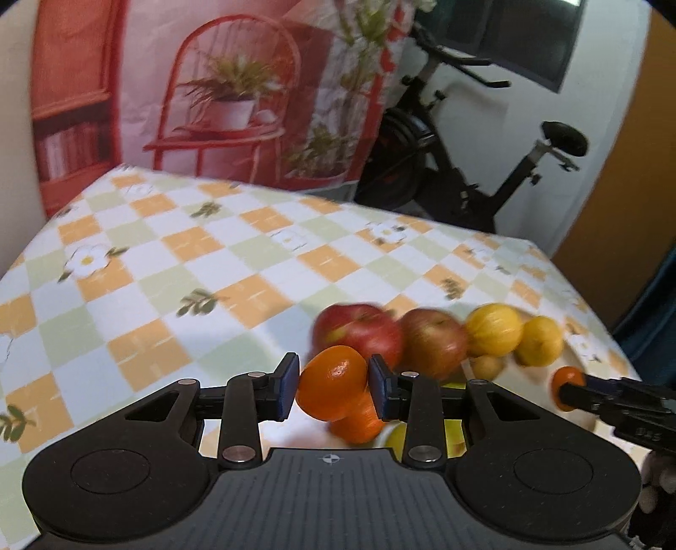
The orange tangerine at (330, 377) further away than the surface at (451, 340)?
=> No.
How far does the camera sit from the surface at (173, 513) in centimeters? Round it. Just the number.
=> 4
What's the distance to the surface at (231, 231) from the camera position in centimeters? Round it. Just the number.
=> 36
